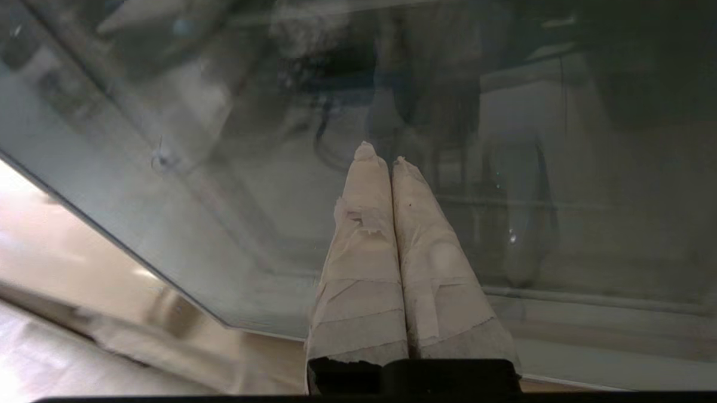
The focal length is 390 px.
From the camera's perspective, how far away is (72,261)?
1.561ft

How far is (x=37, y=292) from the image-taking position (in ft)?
1.505

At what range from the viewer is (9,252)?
1.722 ft

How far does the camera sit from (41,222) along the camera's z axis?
1.807 ft

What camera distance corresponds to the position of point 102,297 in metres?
0.422

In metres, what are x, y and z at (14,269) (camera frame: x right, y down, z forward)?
(-0.448, 0.089, 0.498)

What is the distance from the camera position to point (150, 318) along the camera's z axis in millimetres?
362

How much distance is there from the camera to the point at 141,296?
406mm

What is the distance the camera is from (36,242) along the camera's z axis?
20.52 inches

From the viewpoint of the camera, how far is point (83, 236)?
19.68 inches
